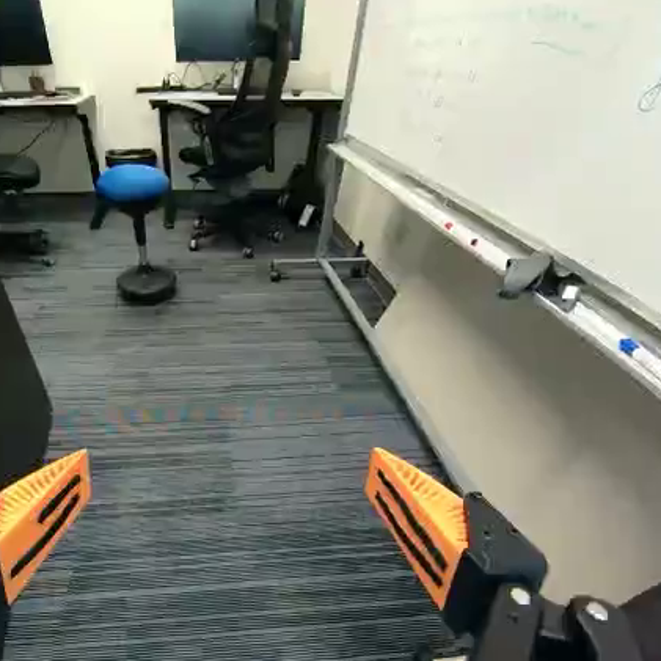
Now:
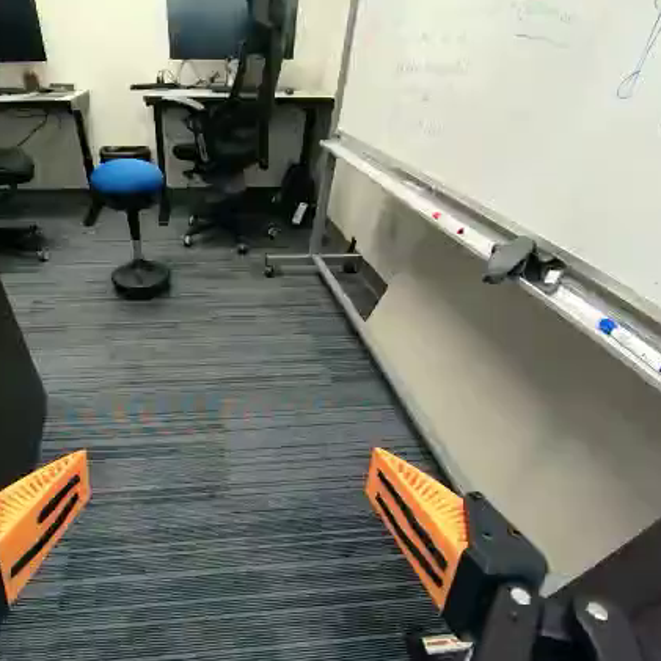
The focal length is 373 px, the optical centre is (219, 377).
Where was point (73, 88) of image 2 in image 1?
[78, 92]
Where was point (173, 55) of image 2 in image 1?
[179, 58]
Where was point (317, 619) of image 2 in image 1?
[322, 638]
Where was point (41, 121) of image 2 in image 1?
[47, 125]
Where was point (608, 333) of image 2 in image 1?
[629, 354]
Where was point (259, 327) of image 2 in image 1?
[265, 333]
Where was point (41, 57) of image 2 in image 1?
[47, 60]
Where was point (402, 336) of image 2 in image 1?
[411, 345]
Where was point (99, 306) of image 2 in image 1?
[104, 312]
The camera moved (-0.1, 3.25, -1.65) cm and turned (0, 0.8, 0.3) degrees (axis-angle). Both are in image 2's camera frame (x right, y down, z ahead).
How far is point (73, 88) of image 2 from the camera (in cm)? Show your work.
Same point in image 1: (78, 92)
Lens distortion: small
Without the rotation = (78, 92) rotated by (0, -0.8, -0.3) degrees = (71, 91)
Disparity in y = 91 − 88 = 3 px, too small to triangulate
Depth by eye ≈ 259.6 cm
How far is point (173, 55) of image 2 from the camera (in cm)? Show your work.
Same point in image 1: (179, 58)
Lens distortion: small
Without the rotation = (179, 58) rotated by (0, -0.8, -0.3) degrees = (172, 58)
Disparity in y = 58 − 55 = 3 px, too small to triangulate
Depth by eye ≈ 235.7 cm
